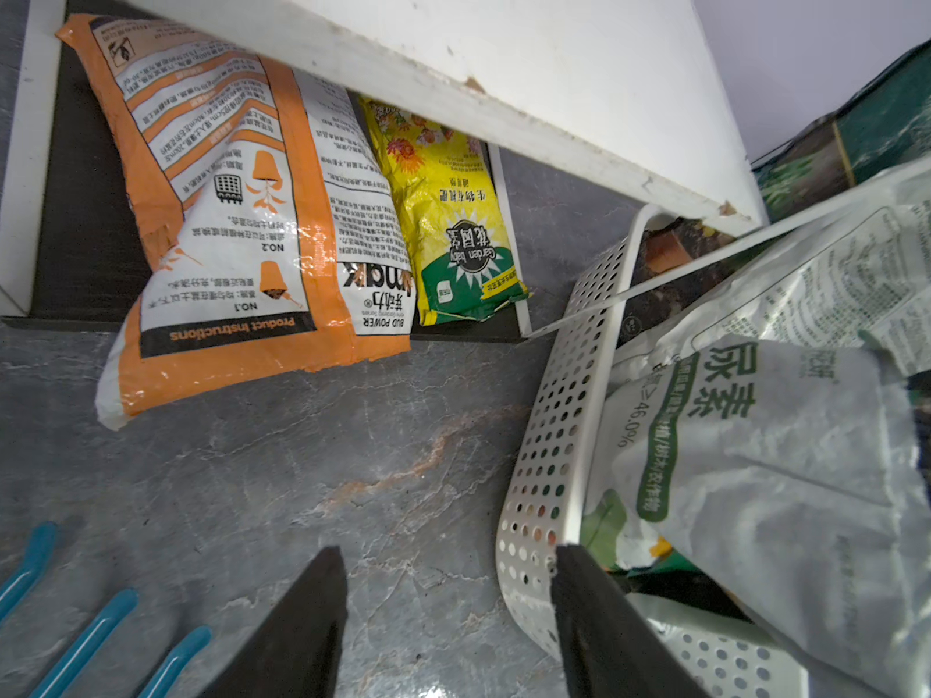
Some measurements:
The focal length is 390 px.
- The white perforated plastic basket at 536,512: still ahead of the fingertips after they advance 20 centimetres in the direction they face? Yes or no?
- no
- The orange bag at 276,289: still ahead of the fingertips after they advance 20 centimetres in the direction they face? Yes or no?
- no
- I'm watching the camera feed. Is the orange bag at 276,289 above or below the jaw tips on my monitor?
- above
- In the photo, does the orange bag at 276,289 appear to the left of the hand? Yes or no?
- yes
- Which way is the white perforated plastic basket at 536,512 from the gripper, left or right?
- right
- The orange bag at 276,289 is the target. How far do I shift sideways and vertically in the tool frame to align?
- left 6.9 centimetres, then up 3.4 centimetres
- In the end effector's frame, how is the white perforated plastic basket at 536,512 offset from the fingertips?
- right 5.1 centimetres, then down 9.1 centimetres, then forward 9.6 centimetres
